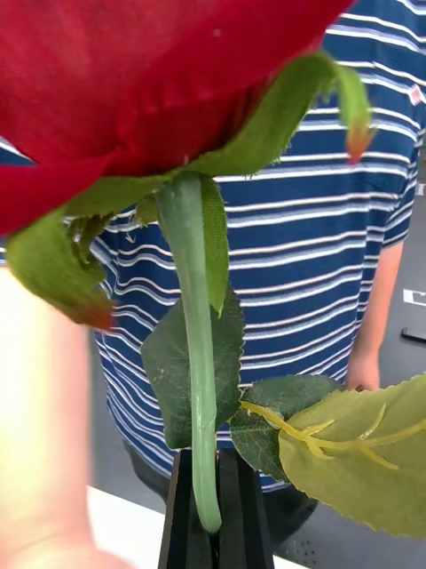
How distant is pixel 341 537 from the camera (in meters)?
1.074

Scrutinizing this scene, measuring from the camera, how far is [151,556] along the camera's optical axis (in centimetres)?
45.9

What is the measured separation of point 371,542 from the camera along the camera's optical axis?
1.057 metres

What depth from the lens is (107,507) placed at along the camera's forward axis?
51.2cm

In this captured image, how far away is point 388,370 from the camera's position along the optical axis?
1.626m

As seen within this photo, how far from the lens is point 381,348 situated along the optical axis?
1.745 metres

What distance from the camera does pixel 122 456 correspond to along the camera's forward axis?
1287mm

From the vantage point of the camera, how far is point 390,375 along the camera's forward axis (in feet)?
5.250

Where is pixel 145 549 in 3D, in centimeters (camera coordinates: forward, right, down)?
(46.5, -8.5, 35.6)

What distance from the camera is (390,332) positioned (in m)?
1.835
